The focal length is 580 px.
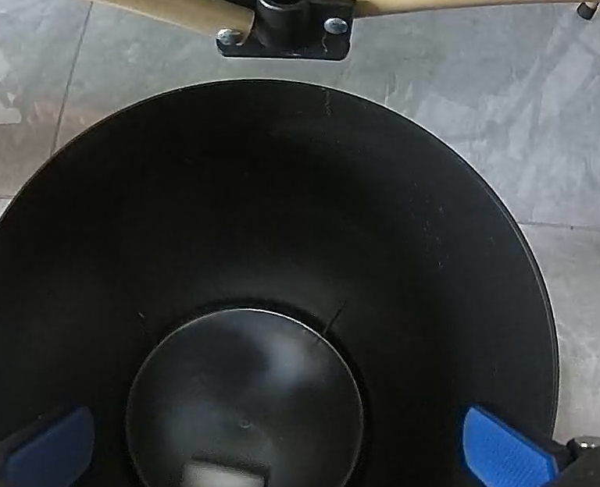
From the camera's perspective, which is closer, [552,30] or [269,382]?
[269,382]

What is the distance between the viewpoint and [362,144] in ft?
0.822

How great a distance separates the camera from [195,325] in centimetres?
45.4

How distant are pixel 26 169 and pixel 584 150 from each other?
1.900ft

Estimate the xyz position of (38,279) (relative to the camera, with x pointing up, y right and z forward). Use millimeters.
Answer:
(-14, -108, 224)

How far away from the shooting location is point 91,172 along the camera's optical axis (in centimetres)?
22.7

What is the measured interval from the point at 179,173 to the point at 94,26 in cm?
40.9

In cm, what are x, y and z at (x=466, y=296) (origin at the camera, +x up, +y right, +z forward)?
(-2.4, 7.6, 26.0)

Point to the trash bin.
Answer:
(256, 243)

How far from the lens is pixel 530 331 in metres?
0.213

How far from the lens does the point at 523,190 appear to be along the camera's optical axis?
0.556 m

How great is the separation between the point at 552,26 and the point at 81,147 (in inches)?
25.62

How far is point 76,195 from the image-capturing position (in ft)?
0.748

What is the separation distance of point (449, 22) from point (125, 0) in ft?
1.777

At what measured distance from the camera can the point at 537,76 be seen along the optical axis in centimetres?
62.1

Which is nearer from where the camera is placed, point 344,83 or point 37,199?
point 37,199

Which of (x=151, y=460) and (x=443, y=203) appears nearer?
(x=443, y=203)

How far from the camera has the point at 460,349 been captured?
274 mm
